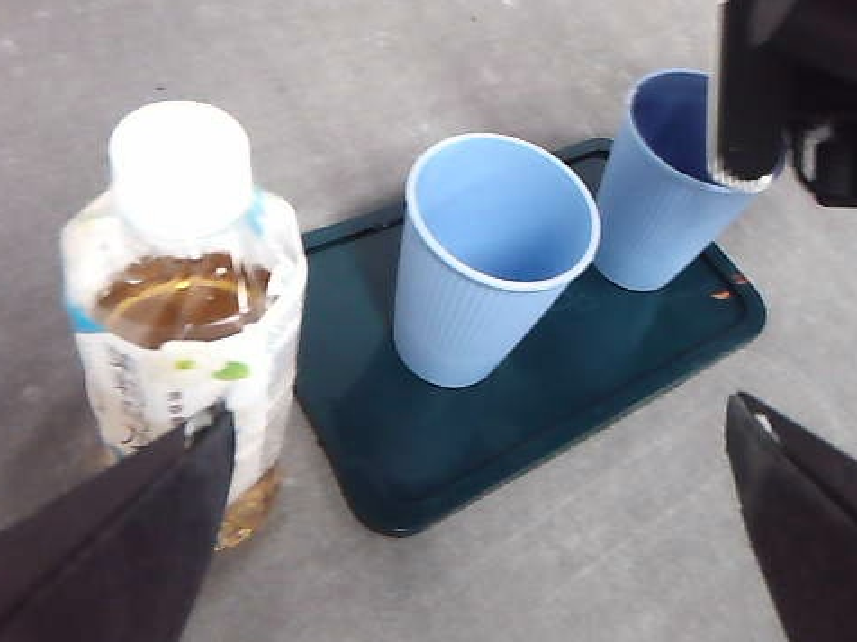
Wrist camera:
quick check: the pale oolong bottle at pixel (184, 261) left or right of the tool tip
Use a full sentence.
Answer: To line up with the pale oolong bottle at pixel (184, 261), the gripper must shift left.
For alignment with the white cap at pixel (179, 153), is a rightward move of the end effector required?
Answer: No.
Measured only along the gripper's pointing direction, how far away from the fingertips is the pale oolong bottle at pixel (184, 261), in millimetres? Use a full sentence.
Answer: The remaining forward travel before the fingers are even with the pale oolong bottle at pixel (184, 261) is 86 millimetres.
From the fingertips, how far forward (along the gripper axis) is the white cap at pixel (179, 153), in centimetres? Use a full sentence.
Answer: To be level with the white cap at pixel (179, 153), the gripper must still advance 8 centimetres.
